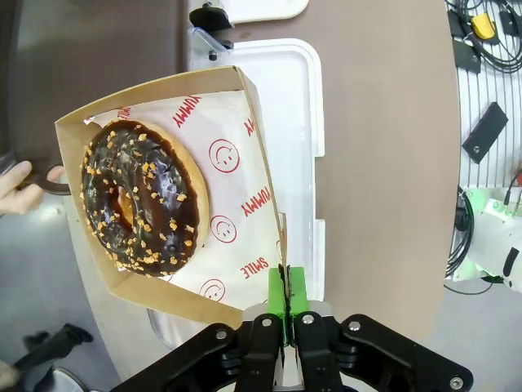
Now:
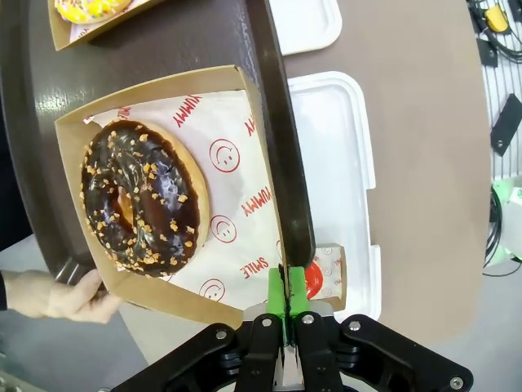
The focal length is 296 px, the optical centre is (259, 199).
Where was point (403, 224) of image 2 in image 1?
[354, 204]
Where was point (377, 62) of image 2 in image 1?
[340, 38]
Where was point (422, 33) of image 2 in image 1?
[392, 17]
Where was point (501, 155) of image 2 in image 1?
[477, 162]
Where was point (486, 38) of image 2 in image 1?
[470, 43]
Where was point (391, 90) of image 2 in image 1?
[352, 65]
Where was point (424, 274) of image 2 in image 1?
[376, 266]
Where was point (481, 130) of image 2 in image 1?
[449, 119]
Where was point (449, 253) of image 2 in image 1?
[406, 247]
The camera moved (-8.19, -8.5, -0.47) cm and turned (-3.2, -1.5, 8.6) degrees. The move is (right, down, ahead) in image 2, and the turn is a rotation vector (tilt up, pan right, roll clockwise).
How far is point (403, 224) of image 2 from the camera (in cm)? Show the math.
Same point in image 1: (354, 204)
Lens distortion: too large to triangulate
Depth by eye ≈ 46.6 cm
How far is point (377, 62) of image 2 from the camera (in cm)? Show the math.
Same point in image 1: (340, 38)
Lens distortion: too large to triangulate
Depth by eye ≈ 39.2 cm
